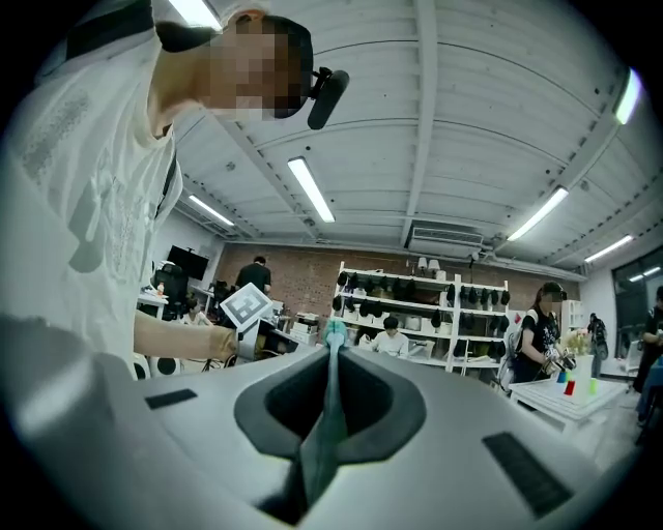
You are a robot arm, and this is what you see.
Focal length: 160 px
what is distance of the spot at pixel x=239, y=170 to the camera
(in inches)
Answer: 81.1
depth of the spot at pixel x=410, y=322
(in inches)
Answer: 88.2
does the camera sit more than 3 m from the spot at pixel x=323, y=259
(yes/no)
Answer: Yes
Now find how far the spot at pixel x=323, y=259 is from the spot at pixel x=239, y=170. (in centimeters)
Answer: 247.7
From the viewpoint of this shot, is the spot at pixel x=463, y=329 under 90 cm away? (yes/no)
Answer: No
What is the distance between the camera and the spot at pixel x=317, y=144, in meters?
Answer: 1.567
